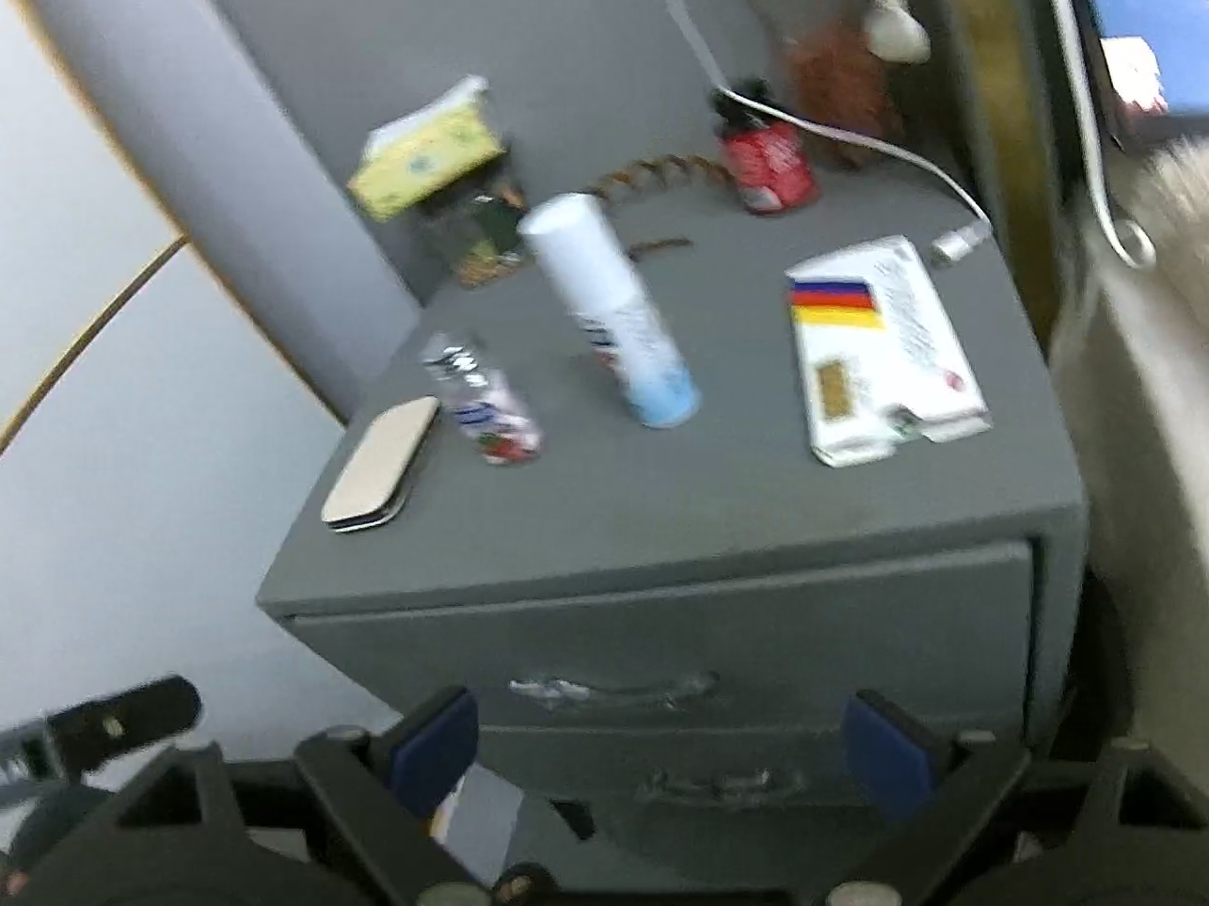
Query: What's the range from the camera to the drawer at (929,629)?
Result: About 318 mm
Query: Which one's nearer, the beige case or the white bottle?
Result: The white bottle
Query: the white bottle, width
Result: About 34 mm
